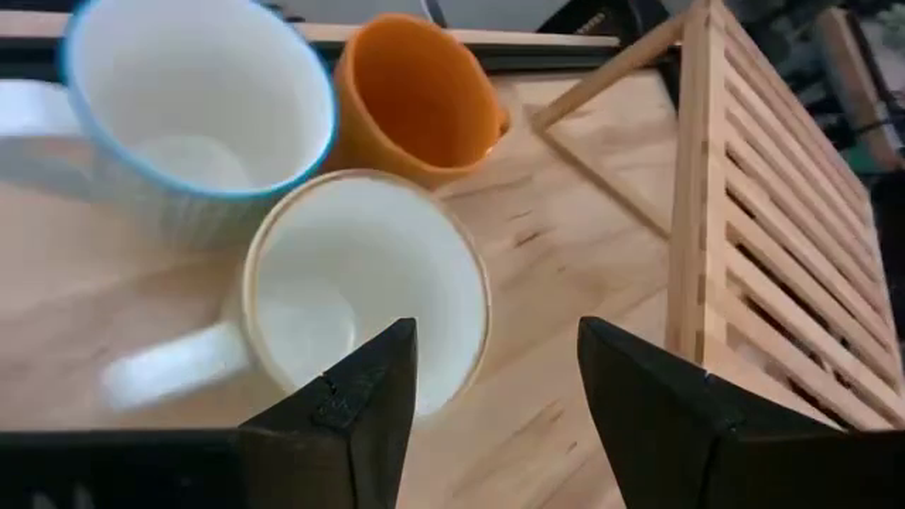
- Gripper-frame vertical error to the orange mug at pixel (422, 92), in centimeters?
- up by 5.5 centimetres
- Could you work out how far sideways the hand has to go to line up with the orange mug at pixel (422, 92), in centimeters?
- left by 3.1 centimetres
- Quick one: depth of the orange mug at pixel (422, 92), in centimeters?
- ~26.4 centimetres
